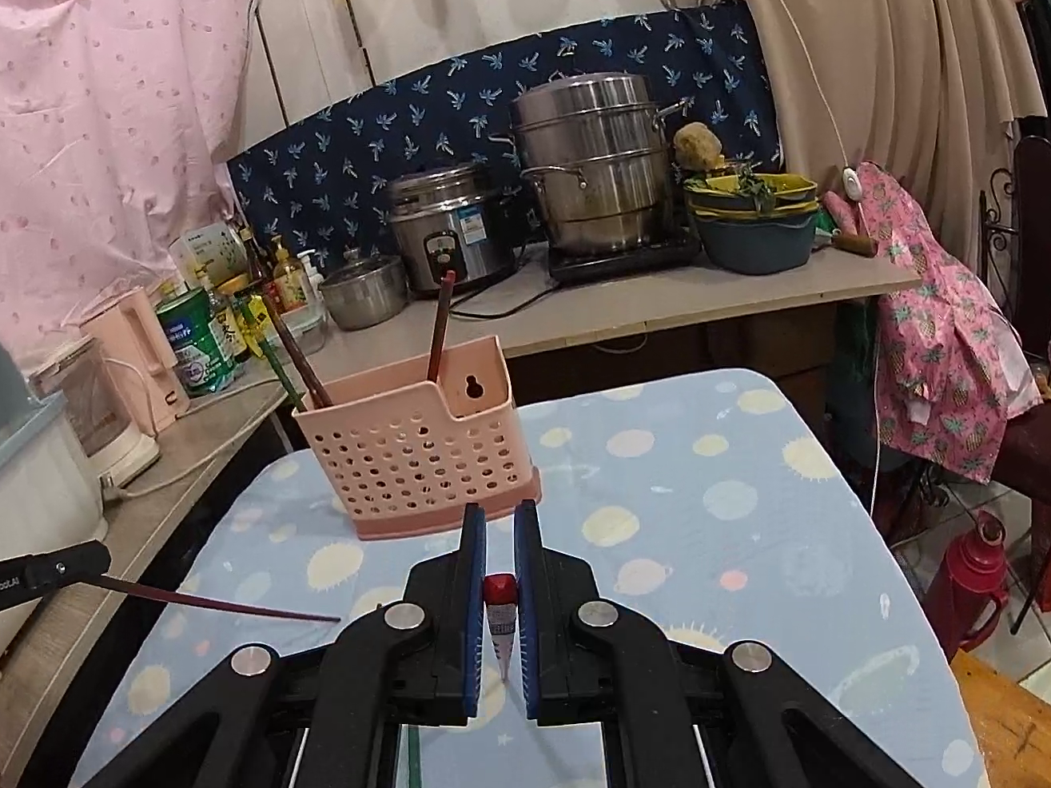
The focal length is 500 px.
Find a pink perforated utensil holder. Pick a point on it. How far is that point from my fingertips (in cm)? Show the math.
Where the fingertips would meet: pixel (505, 533), depth ≈ 12.9 cm
Pink perforated utensil holder: pixel (407, 450), depth ≈ 41.5 cm
Ahead = object depth - fingertip depth = 41.5 - 12.9 = 28.6 cm
Right of the fingertips ≈ -8.1 cm
Down from the fingertips ≈ 0.9 cm
Straight-line distance = √(ahead² + right² + down²) = √(28.6² + (-8.1)² + 0.9²) = 29.7 cm
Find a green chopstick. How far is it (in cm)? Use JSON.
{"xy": [416, 746], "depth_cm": 25.6}
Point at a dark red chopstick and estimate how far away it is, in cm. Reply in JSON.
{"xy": [442, 301], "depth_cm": 41.6}
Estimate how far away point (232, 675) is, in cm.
5.6
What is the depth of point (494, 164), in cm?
112.9
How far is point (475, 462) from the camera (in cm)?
42.1
